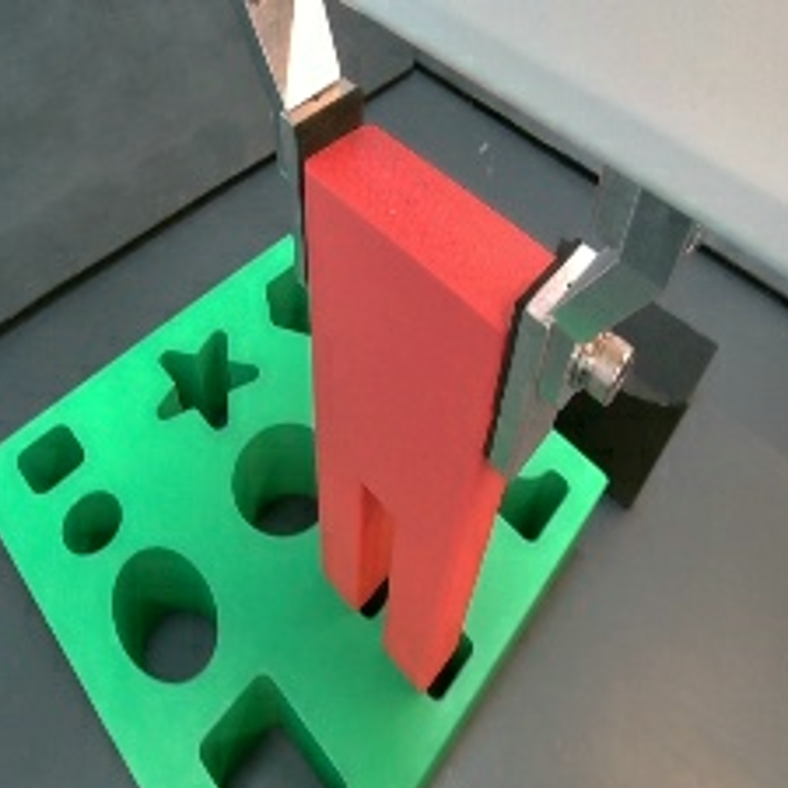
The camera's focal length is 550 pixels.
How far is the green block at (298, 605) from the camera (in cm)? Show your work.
True span ≈ 23.5 cm
Opposite edges: (38, 418), (461, 722)
Span in pixels = √((461 − 38)² + (722 − 418)²) = 521 px
Distance from the camera = focal length × true span / span in pixels = 550 × 23.5 / 521 = 24.8 cm
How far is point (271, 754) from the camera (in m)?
0.256
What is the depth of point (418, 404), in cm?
13.6
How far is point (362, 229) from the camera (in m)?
0.124
